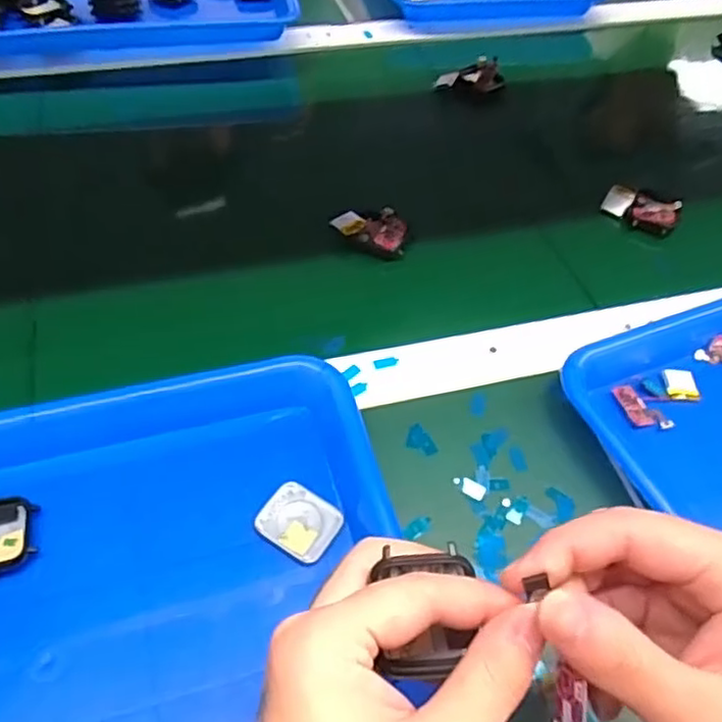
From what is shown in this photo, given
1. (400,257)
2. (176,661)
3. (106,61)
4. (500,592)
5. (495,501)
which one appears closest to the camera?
(500,592)

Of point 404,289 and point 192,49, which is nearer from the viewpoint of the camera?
point 404,289

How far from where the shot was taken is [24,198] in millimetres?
1860

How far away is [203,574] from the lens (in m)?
0.335

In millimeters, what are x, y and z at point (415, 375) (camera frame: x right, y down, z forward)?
(34, 9, 413)

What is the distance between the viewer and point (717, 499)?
0.367 meters

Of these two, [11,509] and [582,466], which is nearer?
[11,509]

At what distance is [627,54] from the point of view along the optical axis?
1212 millimetres

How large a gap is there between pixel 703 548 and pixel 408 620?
0.095 metres

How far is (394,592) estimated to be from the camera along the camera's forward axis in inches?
8.31

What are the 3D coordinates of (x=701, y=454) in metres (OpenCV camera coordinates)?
(0.197, 0.054, 0.386)

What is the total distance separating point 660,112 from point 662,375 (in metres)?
1.039

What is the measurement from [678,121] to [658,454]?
111.1 cm

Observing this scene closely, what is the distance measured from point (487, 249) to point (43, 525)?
339 mm

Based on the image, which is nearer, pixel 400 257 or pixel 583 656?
pixel 583 656

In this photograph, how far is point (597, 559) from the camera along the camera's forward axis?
0.711 feet

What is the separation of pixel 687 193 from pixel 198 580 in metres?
1.281

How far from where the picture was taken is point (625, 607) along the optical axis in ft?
0.795

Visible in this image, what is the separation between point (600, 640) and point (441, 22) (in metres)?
0.678

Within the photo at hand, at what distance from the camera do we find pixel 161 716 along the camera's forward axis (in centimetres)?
29.1

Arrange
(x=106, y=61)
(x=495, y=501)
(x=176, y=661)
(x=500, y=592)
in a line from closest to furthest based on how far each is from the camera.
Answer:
(x=500, y=592) → (x=176, y=661) → (x=495, y=501) → (x=106, y=61)

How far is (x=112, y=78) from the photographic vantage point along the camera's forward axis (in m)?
0.665

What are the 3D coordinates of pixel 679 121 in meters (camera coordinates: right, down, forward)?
(0.607, -0.456, 1.270)
